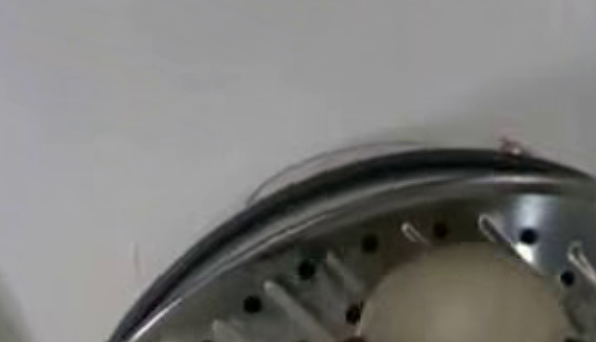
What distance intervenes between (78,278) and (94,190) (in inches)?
1.92

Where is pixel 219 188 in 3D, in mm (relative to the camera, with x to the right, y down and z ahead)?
(-41, 10, 395)

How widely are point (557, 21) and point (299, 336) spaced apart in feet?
0.84

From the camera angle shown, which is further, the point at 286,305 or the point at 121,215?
the point at 121,215

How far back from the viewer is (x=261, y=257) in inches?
8.38

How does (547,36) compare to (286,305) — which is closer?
(286,305)

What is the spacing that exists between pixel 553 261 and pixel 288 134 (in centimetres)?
18.0

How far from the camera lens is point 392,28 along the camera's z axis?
15.35 inches

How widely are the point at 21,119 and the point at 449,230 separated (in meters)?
0.24

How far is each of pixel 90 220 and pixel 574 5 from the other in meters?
0.30

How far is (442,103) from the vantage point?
1.291ft

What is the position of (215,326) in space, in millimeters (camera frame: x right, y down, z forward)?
(-28, 56, 252)

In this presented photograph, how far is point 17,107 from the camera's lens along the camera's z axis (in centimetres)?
38.8

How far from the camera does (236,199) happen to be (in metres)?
0.40

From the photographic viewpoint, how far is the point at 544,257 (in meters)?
0.26

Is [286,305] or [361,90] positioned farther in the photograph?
[361,90]

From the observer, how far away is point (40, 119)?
38.9 cm

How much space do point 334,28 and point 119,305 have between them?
0.19m

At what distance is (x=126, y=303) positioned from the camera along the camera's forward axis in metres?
0.40

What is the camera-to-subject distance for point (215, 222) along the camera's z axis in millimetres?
397

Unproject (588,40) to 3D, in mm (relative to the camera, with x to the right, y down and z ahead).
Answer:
(176, -80, 393)
